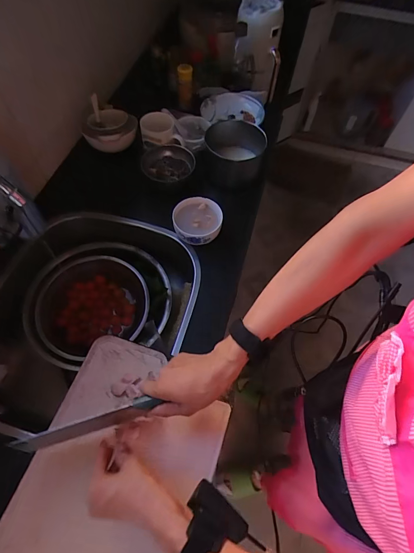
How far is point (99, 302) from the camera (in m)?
0.639
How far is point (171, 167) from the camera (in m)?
0.700
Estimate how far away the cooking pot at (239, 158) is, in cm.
74.3
